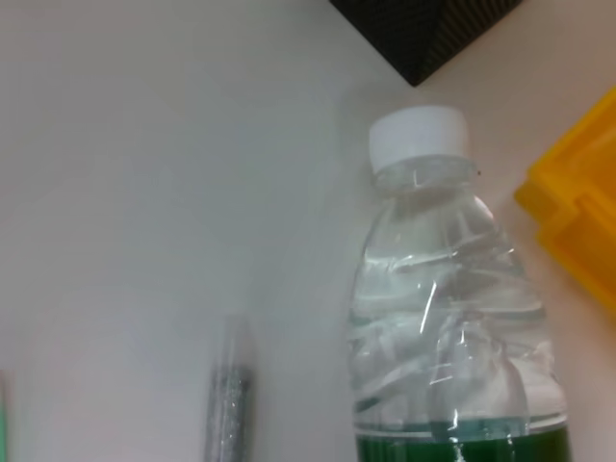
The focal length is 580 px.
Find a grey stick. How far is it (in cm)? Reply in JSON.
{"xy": [228, 398], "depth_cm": 19.5}
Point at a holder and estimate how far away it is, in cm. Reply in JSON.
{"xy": [423, 29], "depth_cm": 19.4}
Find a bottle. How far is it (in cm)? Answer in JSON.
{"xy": [443, 319], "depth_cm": 16.7}
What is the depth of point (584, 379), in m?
0.199
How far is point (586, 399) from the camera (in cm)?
19.8
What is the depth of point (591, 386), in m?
0.199
